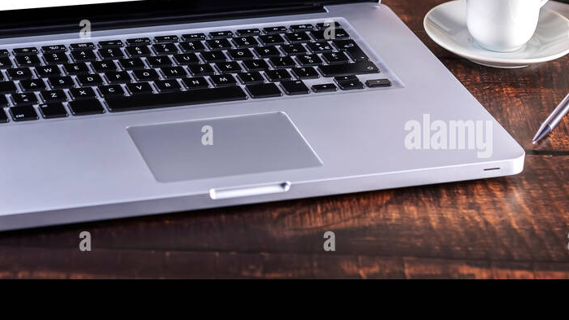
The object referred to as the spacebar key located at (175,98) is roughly 9.1cm long.
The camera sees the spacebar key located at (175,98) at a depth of 108.0cm.
